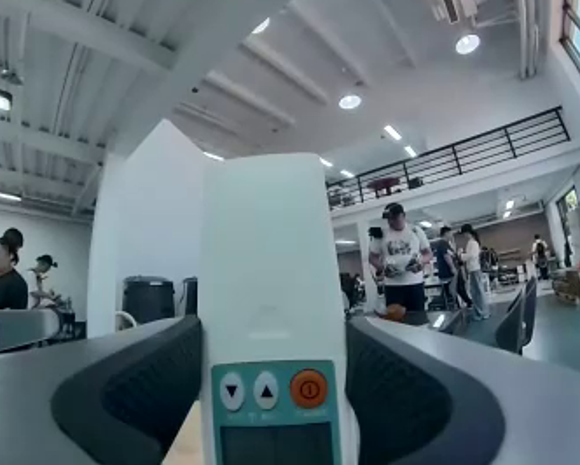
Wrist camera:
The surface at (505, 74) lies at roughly 4.12 m from the camera.
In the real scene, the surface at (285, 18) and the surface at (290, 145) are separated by 4.00 m, point to point.
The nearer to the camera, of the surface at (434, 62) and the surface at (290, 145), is the surface at (434, 62).
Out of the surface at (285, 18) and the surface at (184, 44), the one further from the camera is the surface at (285, 18).
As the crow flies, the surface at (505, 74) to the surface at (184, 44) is 6.34 m.
